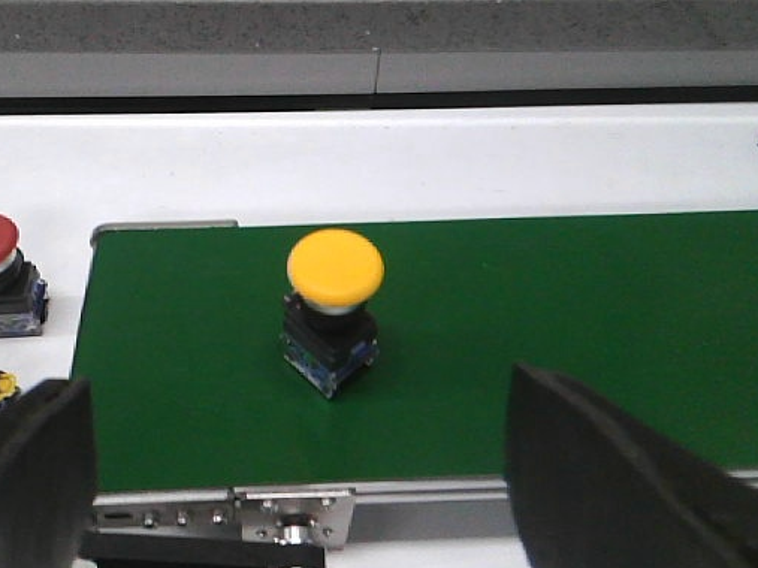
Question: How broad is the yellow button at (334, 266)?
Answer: 3.8 centimeters

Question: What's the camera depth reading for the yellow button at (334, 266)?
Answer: 28.6 centimeters

